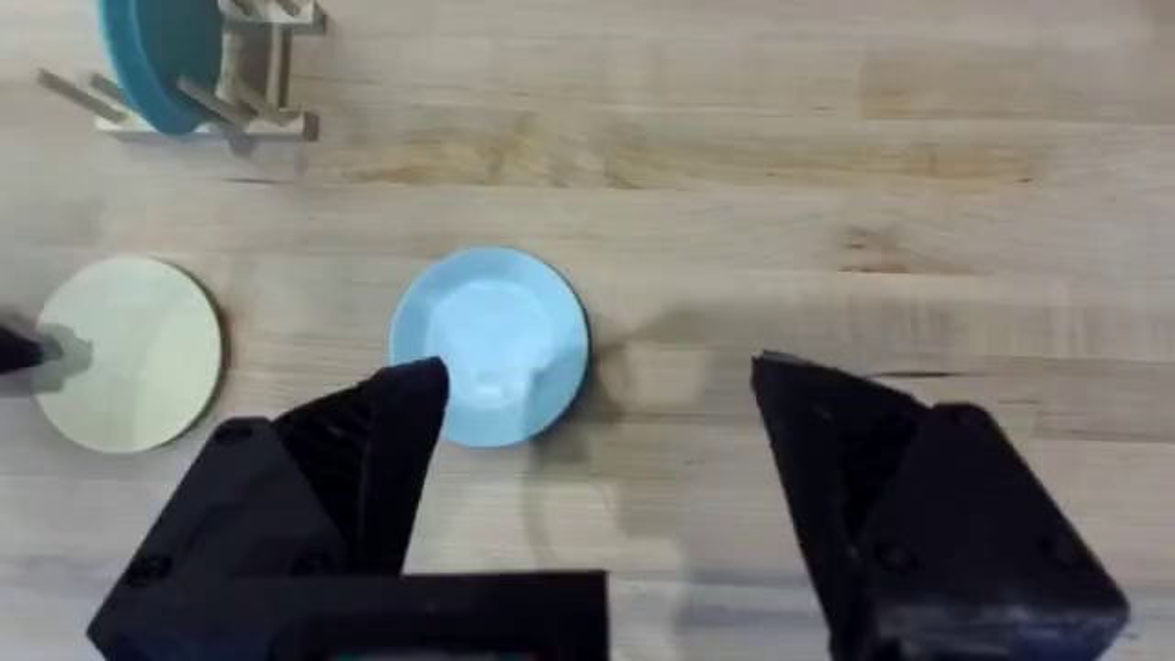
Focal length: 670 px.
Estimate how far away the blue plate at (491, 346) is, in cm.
38.7
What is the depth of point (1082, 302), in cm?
37.9
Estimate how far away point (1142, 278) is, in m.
0.379
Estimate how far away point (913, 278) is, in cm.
38.4
